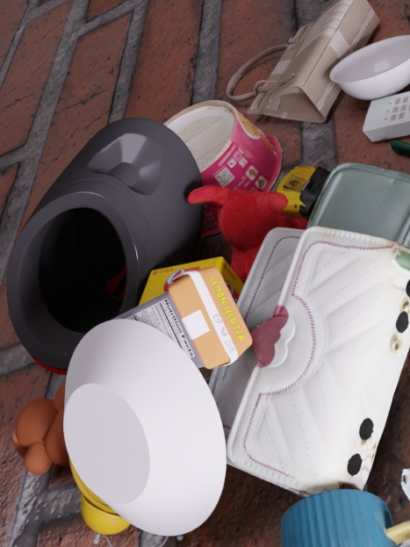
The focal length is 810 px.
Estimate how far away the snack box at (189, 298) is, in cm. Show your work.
Opposite edges: (152, 271), (235, 361)
True size ~ 11.4 cm
Size in the image = sqrt((235 - 152)**2 + (361 - 271)**2) = 122 px
Depth = focal length * true size / size in the image = 810 * 11.4 / 122 = 75.7 cm
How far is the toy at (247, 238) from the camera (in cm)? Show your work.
Opposite edges: (189, 192), (251, 266)
True size ~ 9.4 cm
Size in the image = sqrt((251 - 189)**2 + (266 - 192)**2) = 97 px
Depth = focal length * true size / size in the image = 810 * 9.4 / 97 = 78.5 cm
